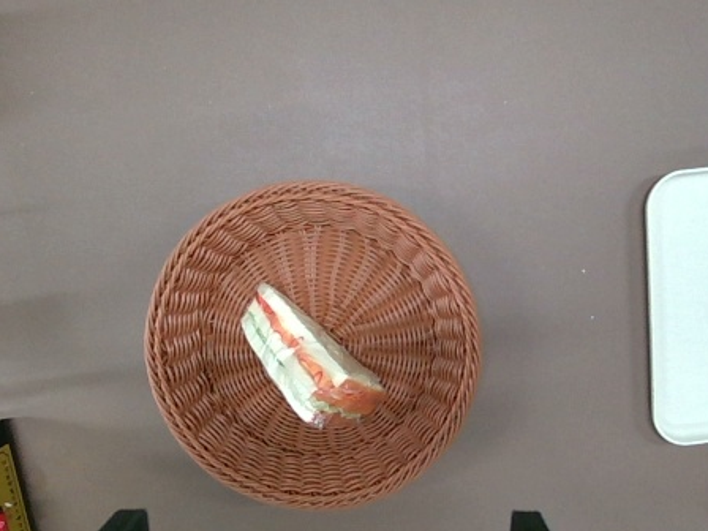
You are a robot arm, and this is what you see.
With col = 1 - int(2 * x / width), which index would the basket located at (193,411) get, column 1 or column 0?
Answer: Column 1.
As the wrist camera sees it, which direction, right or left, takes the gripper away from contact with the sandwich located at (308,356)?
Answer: Right.
